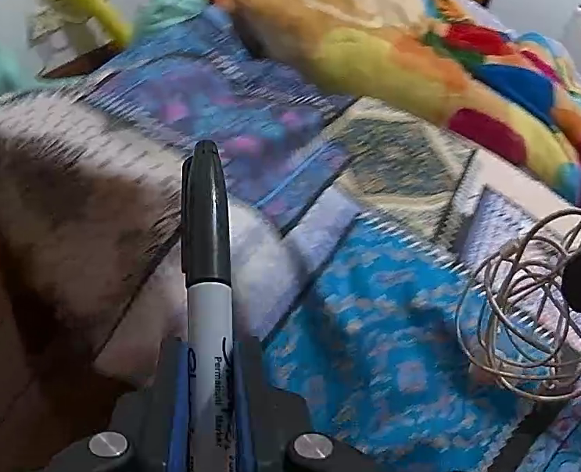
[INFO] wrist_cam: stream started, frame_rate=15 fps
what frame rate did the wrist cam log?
The wrist cam logged a frame rate of 15 fps.

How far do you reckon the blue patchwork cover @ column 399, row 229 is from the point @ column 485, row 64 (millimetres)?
490 millimetres

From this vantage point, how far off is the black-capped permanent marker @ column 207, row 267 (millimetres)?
126 millimetres

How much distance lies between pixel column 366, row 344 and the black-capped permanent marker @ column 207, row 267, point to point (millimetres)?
288 millimetres

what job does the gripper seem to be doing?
holding or moving a marker

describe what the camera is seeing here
A gripper holds a permanent marker upright over a patchwork cover, with a coil of thin cable on the right and a colorful plush-looking fabric item behind.

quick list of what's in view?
marker, gripper jaws, patchwork cover, coiled cable, multicolored soft item

